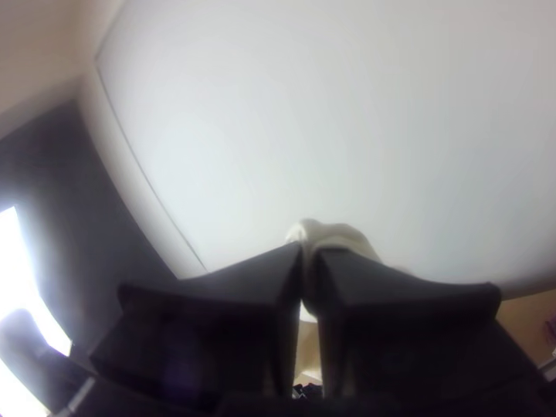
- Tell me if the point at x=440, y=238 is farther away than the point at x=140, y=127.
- No
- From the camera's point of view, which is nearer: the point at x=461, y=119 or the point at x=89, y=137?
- The point at x=461, y=119
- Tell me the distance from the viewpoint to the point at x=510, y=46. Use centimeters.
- 25.9 centimetres
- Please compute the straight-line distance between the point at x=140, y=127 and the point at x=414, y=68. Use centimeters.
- 101.6 centimetres
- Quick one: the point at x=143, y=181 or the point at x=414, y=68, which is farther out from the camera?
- The point at x=143, y=181
